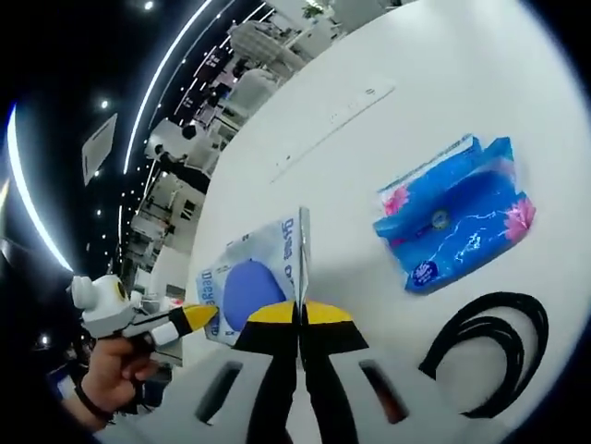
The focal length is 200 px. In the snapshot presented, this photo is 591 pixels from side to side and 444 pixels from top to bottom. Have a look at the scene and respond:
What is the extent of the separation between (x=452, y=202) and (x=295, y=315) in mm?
126

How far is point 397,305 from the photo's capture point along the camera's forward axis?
0.13m

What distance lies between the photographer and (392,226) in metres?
0.12

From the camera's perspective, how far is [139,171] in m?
4.20

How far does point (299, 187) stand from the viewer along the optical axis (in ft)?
0.98

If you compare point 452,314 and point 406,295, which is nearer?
point 452,314

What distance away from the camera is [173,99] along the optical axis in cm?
350.8

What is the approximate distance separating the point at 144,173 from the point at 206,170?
3.56m

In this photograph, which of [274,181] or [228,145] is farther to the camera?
[228,145]

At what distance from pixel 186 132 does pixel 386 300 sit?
10.320 feet

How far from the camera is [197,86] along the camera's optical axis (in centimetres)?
237.0

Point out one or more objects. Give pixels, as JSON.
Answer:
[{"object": "clear plastic pack", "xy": [253, 282]}]

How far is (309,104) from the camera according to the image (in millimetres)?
412

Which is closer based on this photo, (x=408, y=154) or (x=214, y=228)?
(x=408, y=154)

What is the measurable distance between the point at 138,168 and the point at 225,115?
3.48 meters

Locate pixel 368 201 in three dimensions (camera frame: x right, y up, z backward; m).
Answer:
(0.074, 0.018, -0.198)

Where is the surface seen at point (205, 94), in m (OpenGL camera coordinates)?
(-1.565, 2.065, -2.510)

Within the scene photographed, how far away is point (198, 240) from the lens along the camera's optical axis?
621 mm
